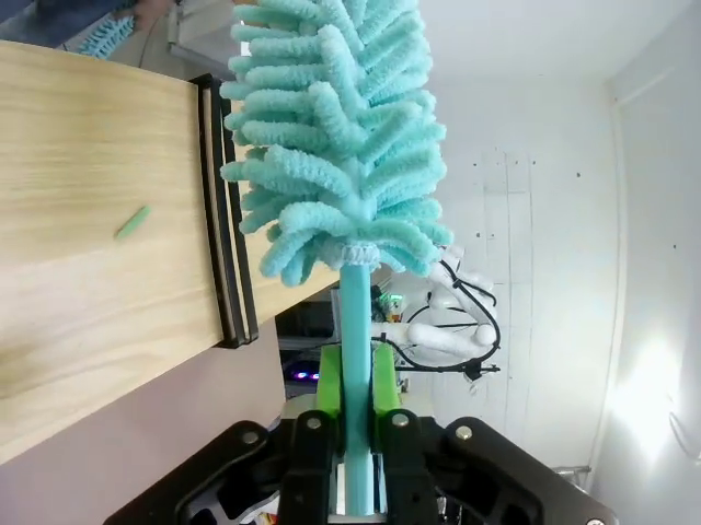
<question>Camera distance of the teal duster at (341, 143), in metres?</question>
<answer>Approximately 0.117 m.</answer>
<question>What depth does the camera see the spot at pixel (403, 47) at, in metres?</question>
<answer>Roughly 0.119 m from the viewpoint.</answer>
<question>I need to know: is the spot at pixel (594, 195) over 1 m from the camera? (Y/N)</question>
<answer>Y</answer>
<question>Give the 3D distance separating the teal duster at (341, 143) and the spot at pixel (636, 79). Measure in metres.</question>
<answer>About 2.997 m.</answer>
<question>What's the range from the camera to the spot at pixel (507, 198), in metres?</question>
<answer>The camera is 3.080 m from the spot at pixel (507, 198).</answer>
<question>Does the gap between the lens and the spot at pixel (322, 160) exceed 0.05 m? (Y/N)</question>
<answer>Y</answer>
